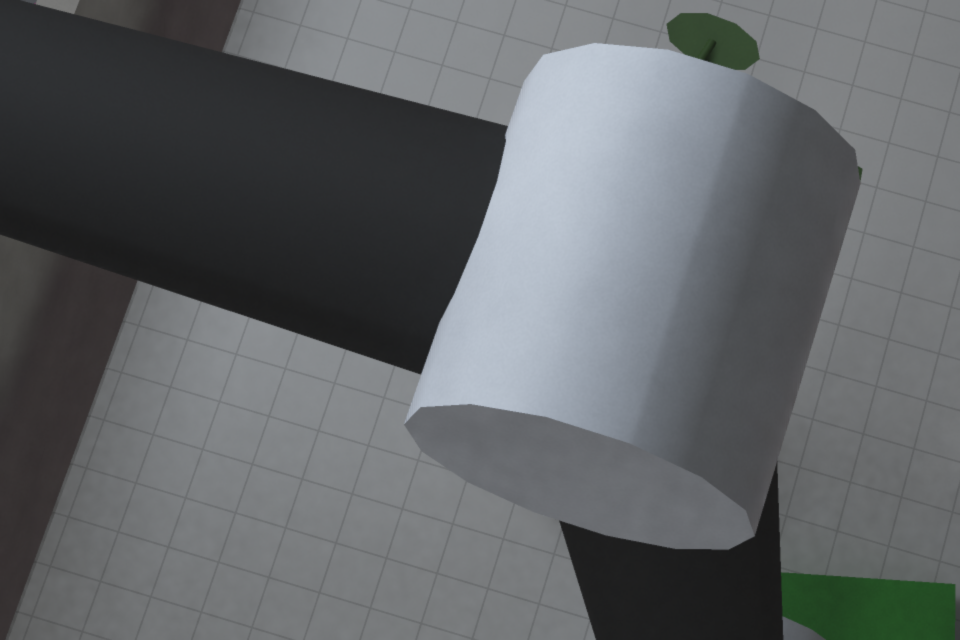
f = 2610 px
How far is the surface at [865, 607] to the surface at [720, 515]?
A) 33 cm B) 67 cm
B

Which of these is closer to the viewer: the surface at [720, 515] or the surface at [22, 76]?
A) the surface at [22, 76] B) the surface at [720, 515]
B

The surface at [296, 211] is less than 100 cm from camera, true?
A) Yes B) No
A

